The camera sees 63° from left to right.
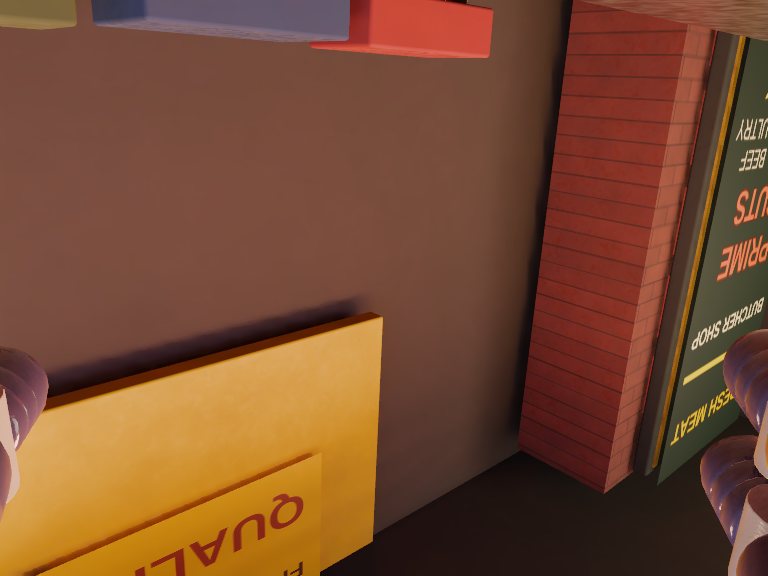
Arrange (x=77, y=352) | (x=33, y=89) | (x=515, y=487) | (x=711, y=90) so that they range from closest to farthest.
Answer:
(x=33, y=89) → (x=77, y=352) → (x=711, y=90) → (x=515, y=487)

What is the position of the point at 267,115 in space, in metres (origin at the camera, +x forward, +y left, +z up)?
(2.107, 0.390, 0.578)

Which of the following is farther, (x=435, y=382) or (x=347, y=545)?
(x=435, y=382)

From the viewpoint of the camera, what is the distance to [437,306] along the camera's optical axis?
2973mm

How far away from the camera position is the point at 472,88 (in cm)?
274.5

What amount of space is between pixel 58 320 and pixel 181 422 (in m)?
0.488

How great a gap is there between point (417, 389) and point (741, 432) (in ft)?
8.409

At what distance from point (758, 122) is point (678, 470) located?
6.676 feet

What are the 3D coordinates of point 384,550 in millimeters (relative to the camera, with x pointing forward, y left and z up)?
(3001, -2, -1253)

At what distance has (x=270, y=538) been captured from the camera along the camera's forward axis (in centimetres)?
237.1

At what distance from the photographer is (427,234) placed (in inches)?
110.04

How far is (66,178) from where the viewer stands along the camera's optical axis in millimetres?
1740

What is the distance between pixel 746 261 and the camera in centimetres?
331.1

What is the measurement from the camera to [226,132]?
79.68 inches

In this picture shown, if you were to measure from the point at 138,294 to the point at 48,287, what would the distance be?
0.855 ft

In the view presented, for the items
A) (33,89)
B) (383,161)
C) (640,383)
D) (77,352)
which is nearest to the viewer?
(33,89)

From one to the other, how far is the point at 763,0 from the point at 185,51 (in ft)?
4.874

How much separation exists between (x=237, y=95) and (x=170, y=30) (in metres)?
0.647

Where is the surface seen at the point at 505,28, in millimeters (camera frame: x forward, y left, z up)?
(2788, -539, 1150)

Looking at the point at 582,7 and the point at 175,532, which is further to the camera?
the point at 582,7

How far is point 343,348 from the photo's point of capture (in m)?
2.419

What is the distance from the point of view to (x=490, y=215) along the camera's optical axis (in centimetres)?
306.5

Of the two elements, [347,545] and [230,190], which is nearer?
[230,190]
